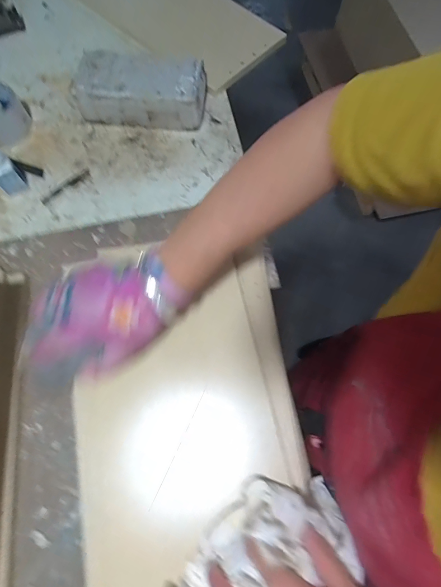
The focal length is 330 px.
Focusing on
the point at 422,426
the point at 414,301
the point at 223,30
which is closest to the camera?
the point at 422,426

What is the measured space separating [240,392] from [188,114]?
0.444 metres

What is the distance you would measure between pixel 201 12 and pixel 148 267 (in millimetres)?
745

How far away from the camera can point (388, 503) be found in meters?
0.200

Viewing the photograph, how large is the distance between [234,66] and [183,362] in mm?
777

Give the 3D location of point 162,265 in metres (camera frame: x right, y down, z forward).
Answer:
(-0.052, -0.025, 0.298)

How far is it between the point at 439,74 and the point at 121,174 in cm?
46.3

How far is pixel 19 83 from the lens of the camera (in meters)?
0.622

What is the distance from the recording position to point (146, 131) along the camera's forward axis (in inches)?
23.05

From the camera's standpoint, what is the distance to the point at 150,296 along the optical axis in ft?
0.988

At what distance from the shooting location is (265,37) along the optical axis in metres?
0.684

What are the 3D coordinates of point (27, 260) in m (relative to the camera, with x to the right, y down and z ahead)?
(-0.281, -0.048, 0.485)

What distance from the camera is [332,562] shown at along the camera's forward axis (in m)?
0.276

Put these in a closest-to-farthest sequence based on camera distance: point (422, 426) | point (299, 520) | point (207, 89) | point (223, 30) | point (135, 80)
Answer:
point (422, 426) → point (299, 520) → point (135, 80) → point (207, 89) → point (223, 30)

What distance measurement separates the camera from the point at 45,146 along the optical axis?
58.0 cm

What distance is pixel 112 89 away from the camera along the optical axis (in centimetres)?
53.9

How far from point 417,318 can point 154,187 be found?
44.7 centimetres

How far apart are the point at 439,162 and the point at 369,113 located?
0.065m

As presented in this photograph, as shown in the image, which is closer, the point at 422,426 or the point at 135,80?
the point at 422,426

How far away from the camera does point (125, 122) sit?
585 millimetres

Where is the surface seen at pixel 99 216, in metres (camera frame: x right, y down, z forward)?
(-0.190, -0.122, 0.525)

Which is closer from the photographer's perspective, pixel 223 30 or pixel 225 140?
pixel 225 140
